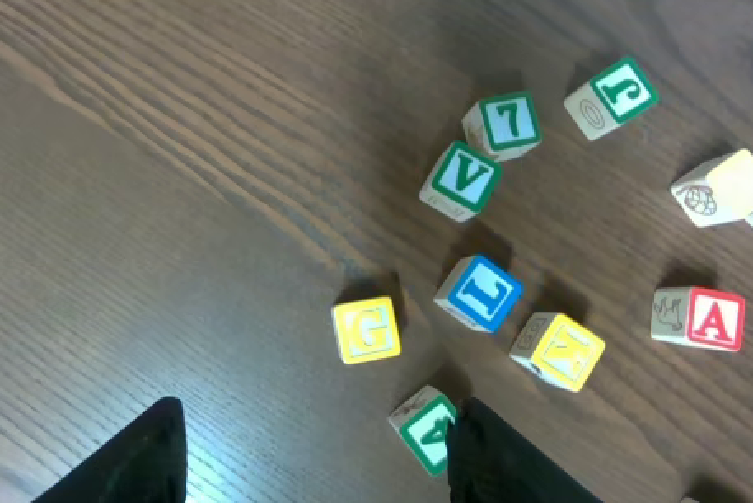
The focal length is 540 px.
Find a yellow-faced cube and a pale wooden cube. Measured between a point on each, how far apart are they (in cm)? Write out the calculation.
Yellow-faced cube: pixel (363, 319), depth ~ 27.3 cm
Pale wooden cube: pixel (729, 187), depth ~ 28.6 cm
Offset across the image ~ 21.1 cm
Depth offset = 28.6 - 27.3 = 1.3 cm
Distance = sqrt(offset across the image**2 + depth offset**2) = sqrt(21.1**2 + 1.3**2) = 21.1 cm
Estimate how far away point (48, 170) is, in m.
0.31
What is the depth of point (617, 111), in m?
0.29
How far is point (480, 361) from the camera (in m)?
0.30
